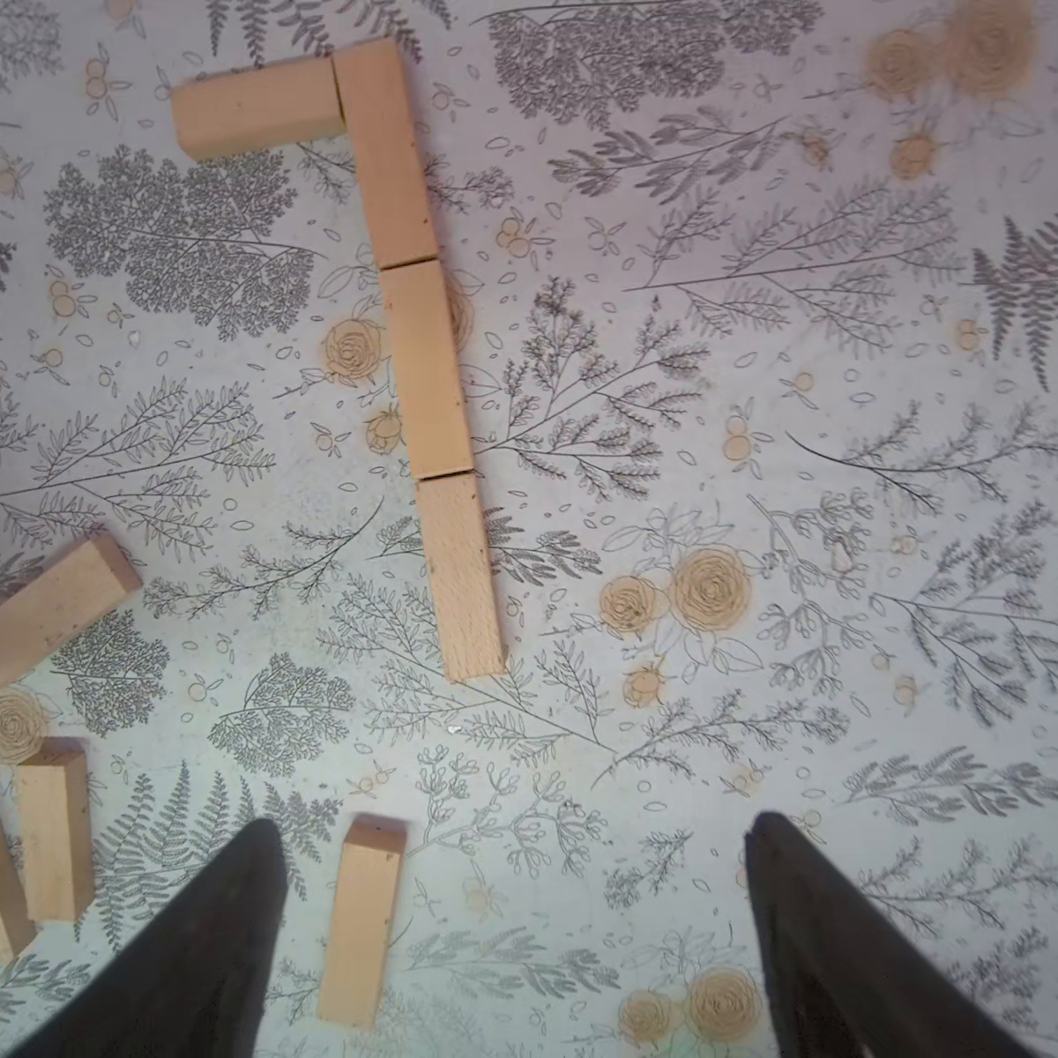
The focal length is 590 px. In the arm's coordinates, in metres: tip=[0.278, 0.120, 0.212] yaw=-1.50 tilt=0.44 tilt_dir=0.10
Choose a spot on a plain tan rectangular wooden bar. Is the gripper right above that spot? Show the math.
Plain tan rectangular wooden bar: pixel (91, 578)
Going straight down, the gripper lands at: (520, 619)
Error right in the picture ~ -0.207 m
Error up in the picture ~ 0.018 m
Picture right, in the arm's axes = (cos(yaw), sin(yaw)) = (cos(-1.50), sin(-1.50)) = (0.071, -0.997)
Picture up, in the arm's axes = (-sin(yaw), cos(yaw)) = (0.997, 0.071)
Move = error right * picture right + error up * picture up = -0.207 * (0.071, -0.997) + 0.018 * (0.997, 0.071) = (0.003, 0.208) m
Target = tip + move = (0.278, 0.120) + (0.003, 0.208) = (0.281, 0.328) m
Distance to move = sqrt(0.003**2 + 0.208**2) = 0.208 m
Lined up (within 0.02 m)? 0.208 >= 0.02, so no
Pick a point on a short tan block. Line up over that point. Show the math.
Short tan block: pixel (279, 104)
Going straight down, the gripper lands at: (520, 619)
Error right in the picture ~ -0.111 m
Error up in the picture ~ 0.219 m
Picture right, in the arm's axes = (cos(yaw), sin(yaw)) = (cos(-1.50), sin(-1.50)) = (0.071, -0.997)
Picture up, in the arm's axes = (-sin(yaw), cos(yaw)) = (0.997, 0.071)
Move = error right * picture right + error up * picture up = -0.111 * (0.071, -0.997) + 0.219 * (0.997, 0.071) = (0.210, 0.126) m
Target = tip + move = (0.278, 0.120) + (0.210, 0.126) = (0.488, 0.246) m
Distance to move = sqrt(0.210**2 + 0.126**2) = 0.245 m
Lined up already (within 0.02 m)? 0.245 >= 0.02, so no
